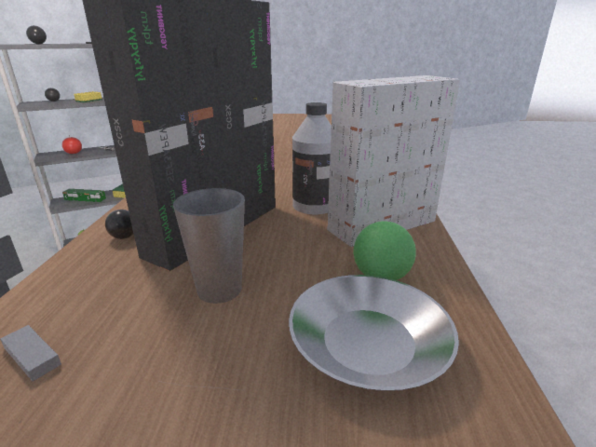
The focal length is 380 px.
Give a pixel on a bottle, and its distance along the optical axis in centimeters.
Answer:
(312, 161), 54.4 centimeters

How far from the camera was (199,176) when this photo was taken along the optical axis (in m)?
0.446

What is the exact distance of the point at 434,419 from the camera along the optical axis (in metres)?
0.273

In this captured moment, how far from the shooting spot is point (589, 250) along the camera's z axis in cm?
186.2

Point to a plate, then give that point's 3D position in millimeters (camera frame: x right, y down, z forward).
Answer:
[373,332], at (69, 99, 346)

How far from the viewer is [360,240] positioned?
40.4 cm

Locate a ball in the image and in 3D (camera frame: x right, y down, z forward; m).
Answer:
(385,250), at (0.088, 0.028, 0.384)

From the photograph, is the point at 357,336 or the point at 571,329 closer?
the point at 357,336

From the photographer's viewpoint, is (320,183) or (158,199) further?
(320,183)

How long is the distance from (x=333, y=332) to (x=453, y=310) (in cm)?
12.7

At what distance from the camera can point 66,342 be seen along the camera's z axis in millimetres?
341

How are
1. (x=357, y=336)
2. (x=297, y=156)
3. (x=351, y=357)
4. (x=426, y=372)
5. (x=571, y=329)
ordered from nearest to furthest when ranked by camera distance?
1. (x=426, y=372)
2. (x=351, y=357)
3. (x=357, y=336)
4. (x=297, y=156)
5. (x=571, y=329)

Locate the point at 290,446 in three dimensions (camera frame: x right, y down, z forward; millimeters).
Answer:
(-5, 150, 255)

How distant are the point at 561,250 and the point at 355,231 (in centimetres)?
185.2

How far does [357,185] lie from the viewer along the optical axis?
1.493 feet

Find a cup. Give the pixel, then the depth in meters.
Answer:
(213,240), 0.350 meters

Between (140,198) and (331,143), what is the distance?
23.5cm

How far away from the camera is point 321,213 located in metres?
0.582

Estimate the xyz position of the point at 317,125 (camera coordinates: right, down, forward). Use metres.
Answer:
(0.027, -0.138, 0.536)

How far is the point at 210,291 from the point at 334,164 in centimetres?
22.0

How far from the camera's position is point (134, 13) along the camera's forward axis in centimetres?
33.2
